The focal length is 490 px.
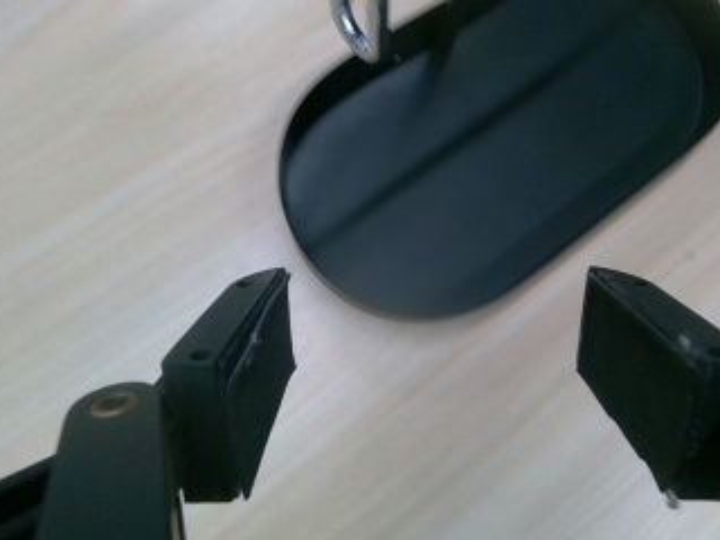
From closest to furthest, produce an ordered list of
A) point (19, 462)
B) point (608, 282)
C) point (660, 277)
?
point (608, 282)
point (19, 462)
point (660, 277)

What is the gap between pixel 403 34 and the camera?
289 millimetres

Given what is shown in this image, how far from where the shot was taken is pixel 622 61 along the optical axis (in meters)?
0.30

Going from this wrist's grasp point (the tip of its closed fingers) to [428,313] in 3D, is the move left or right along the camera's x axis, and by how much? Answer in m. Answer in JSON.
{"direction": "right", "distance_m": 0.021}

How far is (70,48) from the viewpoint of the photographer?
292mm

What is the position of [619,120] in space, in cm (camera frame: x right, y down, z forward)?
(16.1, -9.3, 29.3)

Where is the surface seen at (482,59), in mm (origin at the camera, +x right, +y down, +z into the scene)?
(76, -130, 297)

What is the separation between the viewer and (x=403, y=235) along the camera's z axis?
27.4 centimetres

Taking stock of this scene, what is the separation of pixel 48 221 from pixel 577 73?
0.32 meters

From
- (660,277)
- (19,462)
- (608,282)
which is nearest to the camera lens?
(608,282)

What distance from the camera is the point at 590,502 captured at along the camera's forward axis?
0.819ft

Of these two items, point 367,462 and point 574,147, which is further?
point 574,147

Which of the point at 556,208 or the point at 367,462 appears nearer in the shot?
the point at 367,462

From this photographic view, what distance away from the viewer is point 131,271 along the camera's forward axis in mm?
267

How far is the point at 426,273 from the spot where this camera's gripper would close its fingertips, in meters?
0.16

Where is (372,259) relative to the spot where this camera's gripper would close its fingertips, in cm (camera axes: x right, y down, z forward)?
(-0.9, -1.3, 15.8)

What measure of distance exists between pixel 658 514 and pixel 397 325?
172mm

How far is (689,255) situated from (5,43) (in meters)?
0.42

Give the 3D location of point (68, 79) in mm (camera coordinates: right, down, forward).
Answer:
(-166, -109, 288)

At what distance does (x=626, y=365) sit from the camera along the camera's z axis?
3.23 inches

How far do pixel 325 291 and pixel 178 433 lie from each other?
0.20 m

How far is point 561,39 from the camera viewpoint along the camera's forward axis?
30.1cm

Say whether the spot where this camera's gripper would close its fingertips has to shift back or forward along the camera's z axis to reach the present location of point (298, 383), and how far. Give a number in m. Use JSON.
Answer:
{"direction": "forward", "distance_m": 0.145}

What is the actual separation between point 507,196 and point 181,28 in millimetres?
219

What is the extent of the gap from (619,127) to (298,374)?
0.796 ft

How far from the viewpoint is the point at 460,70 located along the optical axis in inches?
11.61

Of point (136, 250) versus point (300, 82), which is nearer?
point (136, 250)
